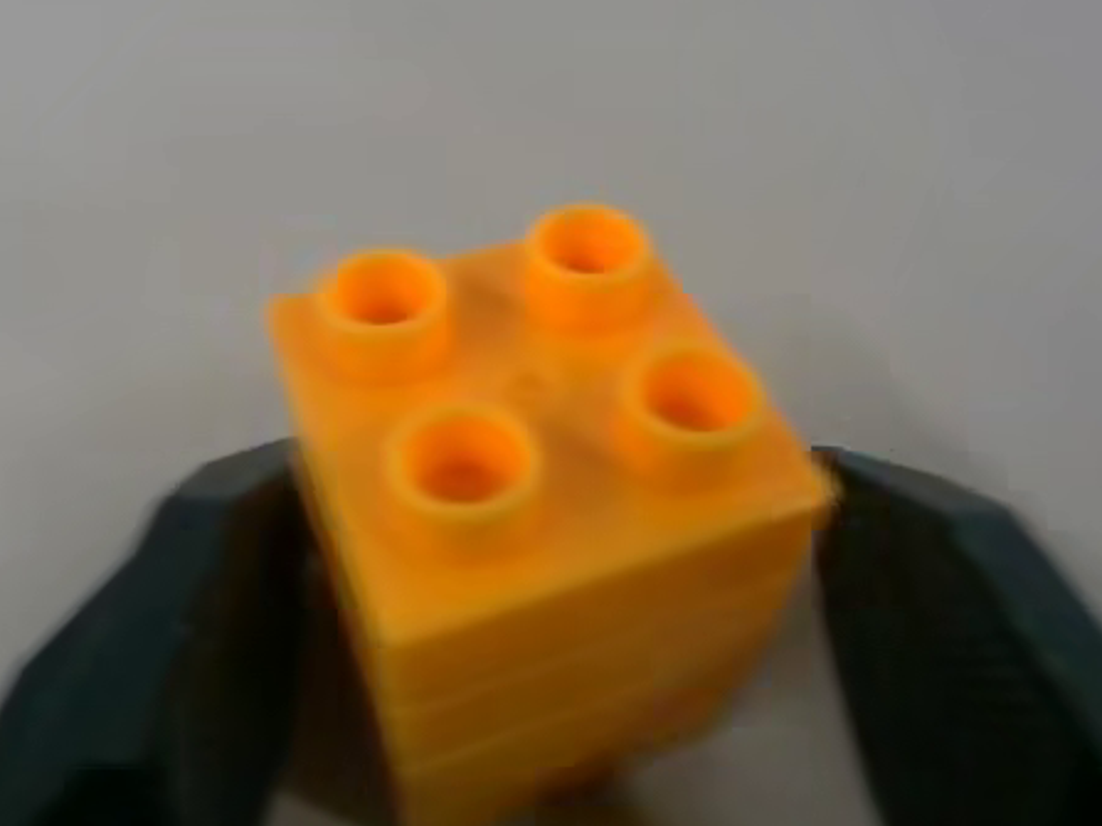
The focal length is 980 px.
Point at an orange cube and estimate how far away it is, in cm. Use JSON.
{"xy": [570, 509], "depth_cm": 7.1}
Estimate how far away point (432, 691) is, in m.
0.07
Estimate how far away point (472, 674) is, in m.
0.07
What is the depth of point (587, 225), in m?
0.09
